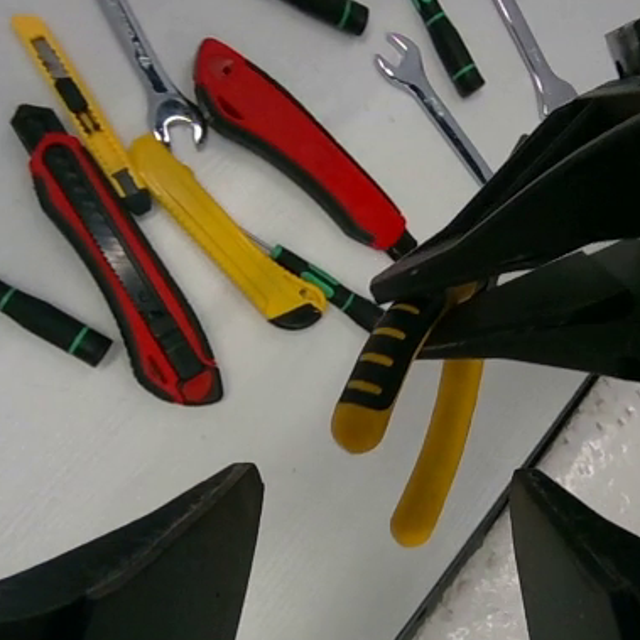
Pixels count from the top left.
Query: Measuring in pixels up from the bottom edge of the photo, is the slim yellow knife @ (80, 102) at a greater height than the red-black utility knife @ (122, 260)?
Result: yes
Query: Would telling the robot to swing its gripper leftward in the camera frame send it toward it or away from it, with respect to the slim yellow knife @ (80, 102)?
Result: toward it
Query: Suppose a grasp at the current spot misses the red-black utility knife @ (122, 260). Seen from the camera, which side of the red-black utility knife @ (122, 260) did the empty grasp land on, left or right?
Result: right
